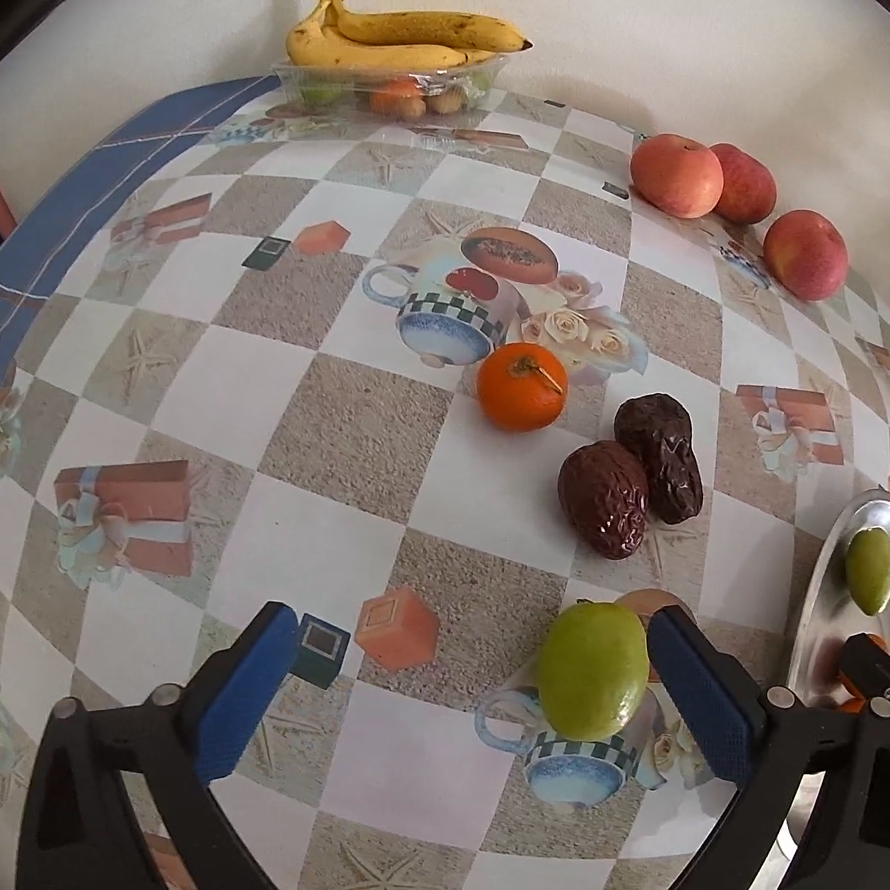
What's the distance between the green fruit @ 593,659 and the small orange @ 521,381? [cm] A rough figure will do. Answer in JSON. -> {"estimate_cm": 10}
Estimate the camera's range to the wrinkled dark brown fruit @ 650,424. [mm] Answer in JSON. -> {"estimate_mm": 152}
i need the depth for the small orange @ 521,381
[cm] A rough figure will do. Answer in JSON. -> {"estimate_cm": 15}
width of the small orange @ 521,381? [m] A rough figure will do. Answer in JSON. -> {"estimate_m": 0.03}
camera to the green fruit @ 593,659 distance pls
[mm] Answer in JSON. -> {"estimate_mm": 122}
